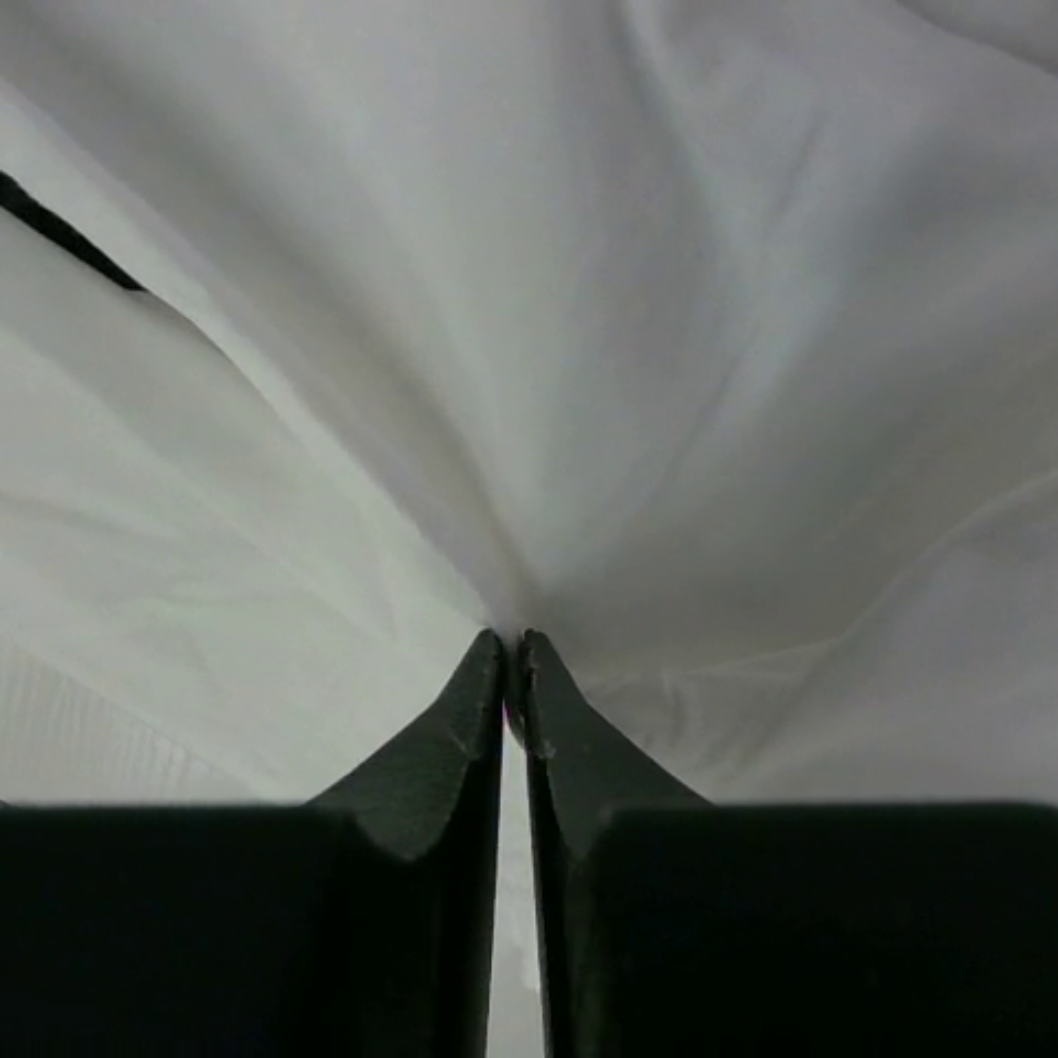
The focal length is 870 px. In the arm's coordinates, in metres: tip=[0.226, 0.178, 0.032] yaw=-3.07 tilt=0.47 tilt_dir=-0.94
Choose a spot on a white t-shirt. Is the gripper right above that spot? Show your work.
White t-shirt: at (746, 331)
Where the gripper would land: (528, 611)
Error right in the picture ≈ 0.034 m
Error up in the picture ≈ 0.054 m
Picture right, in the arm's axes = (cos(yaw), sin(yaw)) = (cos(-3.07), sin(-3.07)) = (-0.997, -0.072)
Picture up, in the arm's axes = (-sin(yaw), cos(yaw)) = (0.072, -0.997)
Move = error right × picture right + error up × picture up = 0.034 × (-0.997, -0.072) + 0.054 × (0.072, -0.997) = (-0.030, -0.056) m
Goal = tip + move = (0.226, 0.178) + (-0.030, -0.056) = (0.196, 0.122) m
Length of the move = √((-0.030)² + (-0.056)²) = 0.064 m
Lined up (within 0.02 m)? 0.064 ≥ 0.02, so no
